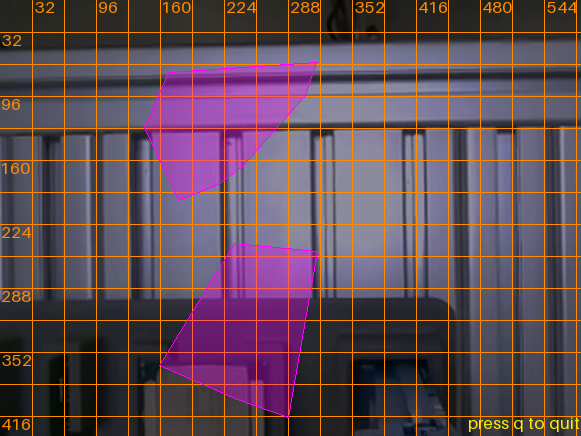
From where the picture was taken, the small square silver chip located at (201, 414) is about 0.26 m away.
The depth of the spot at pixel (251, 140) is 0.29 m.
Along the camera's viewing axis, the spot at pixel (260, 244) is 0.29 m out.
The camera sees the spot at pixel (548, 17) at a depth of 1.08 m.
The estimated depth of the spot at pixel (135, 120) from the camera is 0.30 m.
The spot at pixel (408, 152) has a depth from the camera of 0.28 m.
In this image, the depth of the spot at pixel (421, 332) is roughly 0.27 m.
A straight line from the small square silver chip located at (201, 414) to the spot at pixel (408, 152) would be 0.14 m long.
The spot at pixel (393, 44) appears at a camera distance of 0.29 m.
